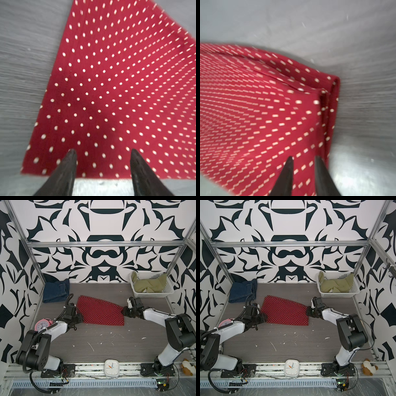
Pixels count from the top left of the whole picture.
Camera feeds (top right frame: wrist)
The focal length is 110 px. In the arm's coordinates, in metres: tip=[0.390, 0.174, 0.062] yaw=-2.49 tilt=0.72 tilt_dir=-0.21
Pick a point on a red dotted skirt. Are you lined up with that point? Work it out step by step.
Red dotted skirt: at (248, 110)
Going straight down, the gripper lands at: (318, 149)
Error right in the picture ~ -0.116 m
Error up in the picture ~ 0.039 m
Picture right, in the arm's axes = (cos(yaw), sin(yaw)) = (cos(-2.49), sin(-2.49)) = (-0.795, -0.606)
Picture up, in the arm's axes = (-sin(yaw), cos(yaw)) = (0.606, -0.795)
Move = error right * picture right + error up * picture up = -0.116 * (-0.795, -0.606) + 0.039 * (0.606, -0.795) = (0.116, 0.039) m
Target = tip + move = (0.390, 0.174) + (0.116, 0.039) = (0.506, 0.213) m
Distance to move = sqrt(0.116**2 + 0.039**2) = 0.122 m
Lined up (within 0.02 m)? 0.122 >= 0.02, so no
